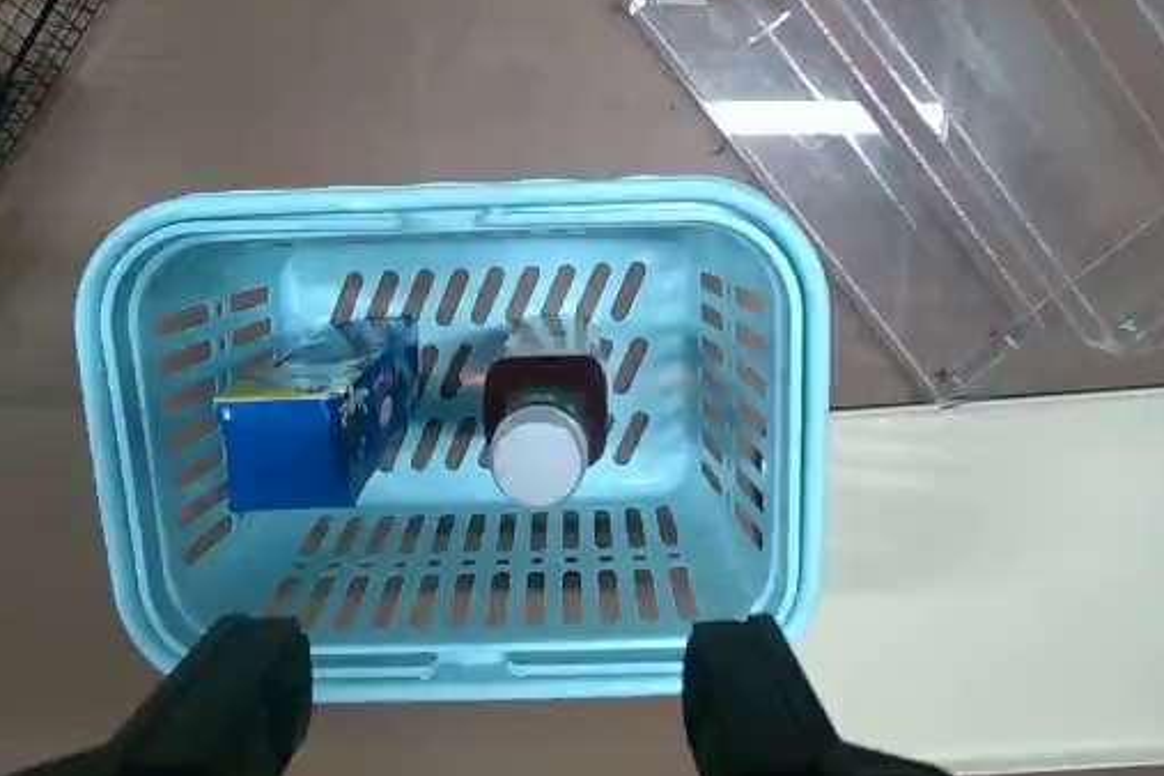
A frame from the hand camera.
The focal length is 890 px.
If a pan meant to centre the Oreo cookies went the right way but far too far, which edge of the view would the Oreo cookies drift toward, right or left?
Right
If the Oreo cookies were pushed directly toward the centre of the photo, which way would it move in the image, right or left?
Right
